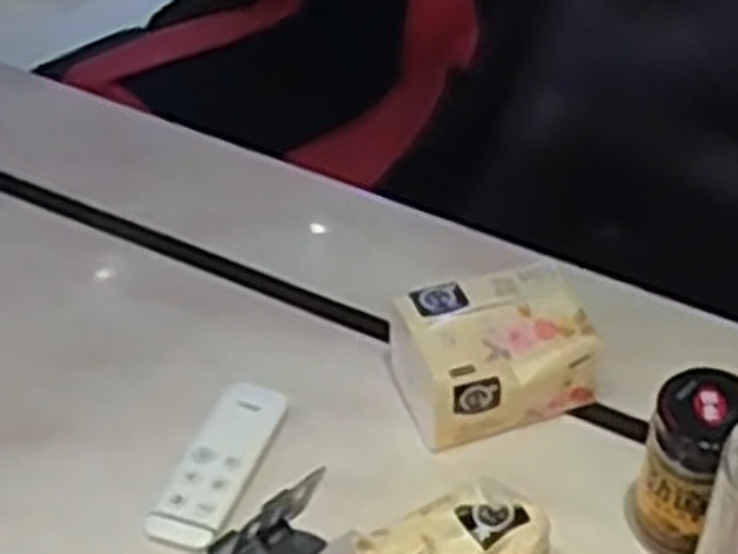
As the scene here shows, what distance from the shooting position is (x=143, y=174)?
1.043 metres

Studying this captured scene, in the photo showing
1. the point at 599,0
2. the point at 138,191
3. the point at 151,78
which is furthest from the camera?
the point at 151,78

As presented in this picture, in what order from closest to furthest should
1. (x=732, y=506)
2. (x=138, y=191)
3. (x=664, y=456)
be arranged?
1. (x=732, y=506)
2. (x=664, y=456)
3. (x=138, y=191)

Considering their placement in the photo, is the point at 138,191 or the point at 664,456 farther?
the point at 138,191

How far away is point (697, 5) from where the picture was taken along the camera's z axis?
1236mm

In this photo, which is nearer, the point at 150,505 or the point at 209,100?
the point at 150,505

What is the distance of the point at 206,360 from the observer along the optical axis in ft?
2.892

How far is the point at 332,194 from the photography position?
0.980 m

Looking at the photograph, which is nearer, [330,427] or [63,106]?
[330,427]

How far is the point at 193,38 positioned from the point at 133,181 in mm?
819

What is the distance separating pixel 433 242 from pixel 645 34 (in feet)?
1.299

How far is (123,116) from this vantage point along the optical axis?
107.4 cm

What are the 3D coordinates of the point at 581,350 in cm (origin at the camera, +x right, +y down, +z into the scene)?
(14.4, 5.0, 79.2)

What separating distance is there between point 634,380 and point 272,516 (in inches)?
13.53

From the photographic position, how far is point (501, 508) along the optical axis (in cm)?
68.9

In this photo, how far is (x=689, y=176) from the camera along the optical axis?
1.202 metres

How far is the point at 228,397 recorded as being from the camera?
844 millimetres

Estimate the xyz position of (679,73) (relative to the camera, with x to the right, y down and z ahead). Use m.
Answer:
(0.314, -0.206, 1.187)

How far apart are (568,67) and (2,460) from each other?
73.4 centimetres

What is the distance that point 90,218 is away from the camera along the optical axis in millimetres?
987

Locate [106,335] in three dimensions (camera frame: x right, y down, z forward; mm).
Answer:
(-191, 44, 899)

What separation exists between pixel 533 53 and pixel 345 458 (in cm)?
67.6

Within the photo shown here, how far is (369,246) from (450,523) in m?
0.326
